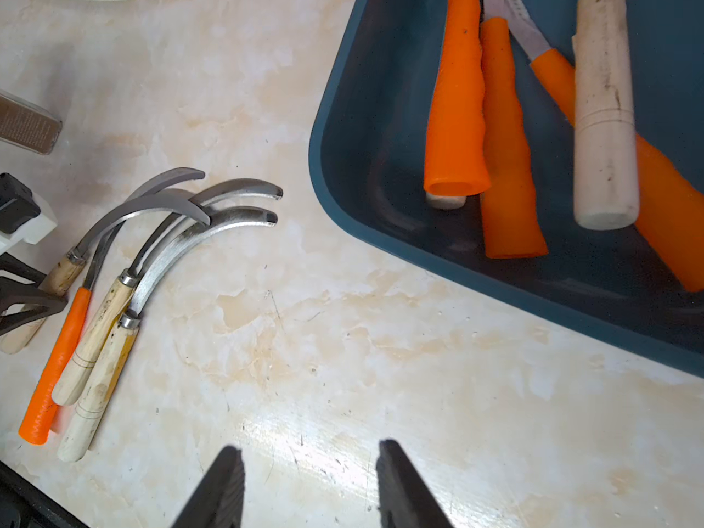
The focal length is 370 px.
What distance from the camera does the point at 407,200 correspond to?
26.5 cm

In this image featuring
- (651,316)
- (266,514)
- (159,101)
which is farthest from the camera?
(159,101)

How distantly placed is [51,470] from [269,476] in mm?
255

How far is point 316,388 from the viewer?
27.5cm

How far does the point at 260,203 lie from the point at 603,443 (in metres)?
0.272

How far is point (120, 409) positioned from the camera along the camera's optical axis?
12.94 inches

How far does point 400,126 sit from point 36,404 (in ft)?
1.364

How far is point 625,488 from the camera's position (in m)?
0.220

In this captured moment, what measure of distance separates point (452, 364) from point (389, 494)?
0.568ft

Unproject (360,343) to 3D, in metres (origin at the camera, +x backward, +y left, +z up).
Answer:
(-0.269, -0.004, -0.053)

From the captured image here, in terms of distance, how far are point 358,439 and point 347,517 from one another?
0.163ft

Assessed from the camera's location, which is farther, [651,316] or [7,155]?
[7,155]

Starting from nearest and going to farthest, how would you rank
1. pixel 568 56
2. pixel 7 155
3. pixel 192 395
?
pixel 568 56
pixel 192 395
pixel 7 155

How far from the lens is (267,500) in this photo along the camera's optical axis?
0.277m

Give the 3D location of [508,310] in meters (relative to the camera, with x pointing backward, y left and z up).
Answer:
(-0.245, -0.097, -0.027)

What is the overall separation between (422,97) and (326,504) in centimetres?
27.9

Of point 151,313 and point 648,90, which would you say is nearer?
point 648,90

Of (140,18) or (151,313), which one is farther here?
(140,18)

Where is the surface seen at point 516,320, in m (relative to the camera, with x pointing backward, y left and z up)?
(-0.243, -0.100, -0.032)

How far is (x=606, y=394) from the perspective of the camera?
227mm

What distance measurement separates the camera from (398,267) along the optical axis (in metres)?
0.267

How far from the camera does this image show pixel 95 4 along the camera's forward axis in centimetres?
40.1

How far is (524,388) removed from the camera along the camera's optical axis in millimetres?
238
